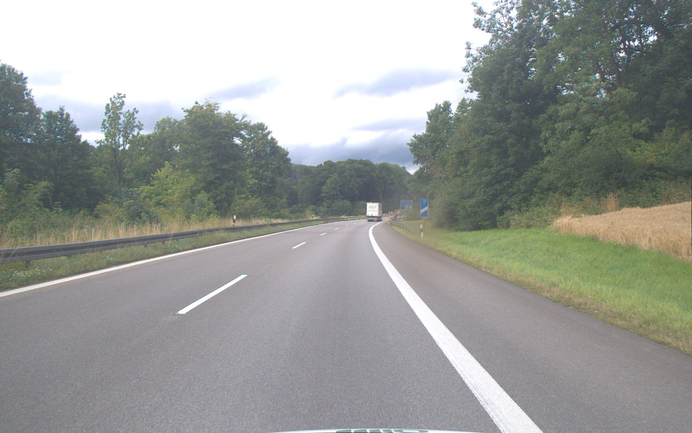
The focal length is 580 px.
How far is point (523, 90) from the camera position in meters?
36.1

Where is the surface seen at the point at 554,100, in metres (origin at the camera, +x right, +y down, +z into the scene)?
(13.69, -7.23, 39.23)

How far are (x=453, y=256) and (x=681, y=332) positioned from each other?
48.0 ft

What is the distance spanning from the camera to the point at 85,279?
1358 cm

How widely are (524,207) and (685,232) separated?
2013cm

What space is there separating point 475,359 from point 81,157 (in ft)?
238

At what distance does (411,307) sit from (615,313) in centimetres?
327

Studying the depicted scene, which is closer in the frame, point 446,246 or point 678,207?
point 678,207

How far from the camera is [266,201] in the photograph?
2813 inches

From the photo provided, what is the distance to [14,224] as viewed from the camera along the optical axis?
17.9 m

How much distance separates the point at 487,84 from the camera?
37.6 meters

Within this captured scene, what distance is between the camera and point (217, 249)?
25277 millimetres

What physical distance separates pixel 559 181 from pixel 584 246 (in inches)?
577

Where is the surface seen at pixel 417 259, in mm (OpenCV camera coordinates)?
(2337, 1579, 20505)

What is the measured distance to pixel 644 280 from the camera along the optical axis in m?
11.9

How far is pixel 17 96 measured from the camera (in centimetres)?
6421

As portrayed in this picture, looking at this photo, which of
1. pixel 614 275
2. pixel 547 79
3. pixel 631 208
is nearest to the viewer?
pixel 614 275

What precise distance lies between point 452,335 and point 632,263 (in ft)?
27.8

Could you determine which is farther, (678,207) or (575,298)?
(678,207)

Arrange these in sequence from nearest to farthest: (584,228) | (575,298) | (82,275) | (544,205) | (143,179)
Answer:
1. (575,298)
2. (82,275)
3. (584,228)
4. (544,205)
5. (143,179)

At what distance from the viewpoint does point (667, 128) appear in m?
30.1

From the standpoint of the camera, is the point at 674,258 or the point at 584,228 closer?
the point at 674,258

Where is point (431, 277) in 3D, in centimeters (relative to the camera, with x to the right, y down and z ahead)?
(205, 156, 1485)
